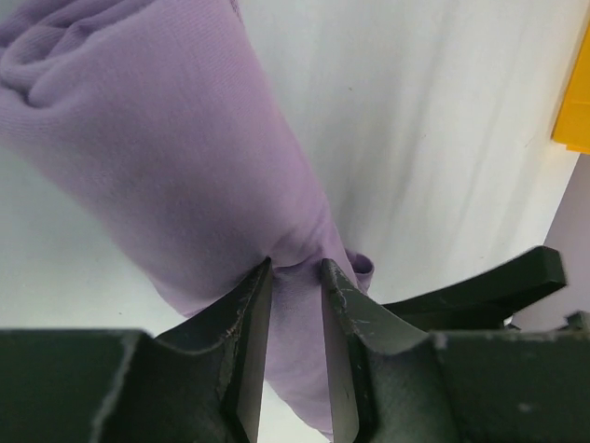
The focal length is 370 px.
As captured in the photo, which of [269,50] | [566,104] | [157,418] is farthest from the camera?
[566,104]

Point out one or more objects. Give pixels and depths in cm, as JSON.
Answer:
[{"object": "t-shirt", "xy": [184, 138], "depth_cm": 11.1}, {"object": "tray", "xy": [579, 100], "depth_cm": 41.1}]

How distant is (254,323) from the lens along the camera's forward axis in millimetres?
94

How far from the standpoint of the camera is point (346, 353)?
0.234 feet

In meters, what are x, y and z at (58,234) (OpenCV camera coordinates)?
(-0.084, 0.005, 0.128)

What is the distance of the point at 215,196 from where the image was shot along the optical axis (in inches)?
4.84

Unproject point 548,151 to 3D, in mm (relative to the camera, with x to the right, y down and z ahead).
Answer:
(323, -89, 456)

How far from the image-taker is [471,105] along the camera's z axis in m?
0.288

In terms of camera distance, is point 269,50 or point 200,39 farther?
point 269,50

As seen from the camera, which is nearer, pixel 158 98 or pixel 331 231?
pixel 158 98

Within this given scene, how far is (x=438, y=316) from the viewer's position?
200mm

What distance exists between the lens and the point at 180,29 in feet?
0.347

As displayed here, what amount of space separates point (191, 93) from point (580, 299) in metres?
0.781

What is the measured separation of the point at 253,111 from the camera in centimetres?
12.5

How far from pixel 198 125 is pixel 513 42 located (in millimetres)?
304

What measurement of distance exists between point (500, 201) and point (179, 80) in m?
0.399

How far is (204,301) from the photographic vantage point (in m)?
0.143

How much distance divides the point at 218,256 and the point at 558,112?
1.562ft
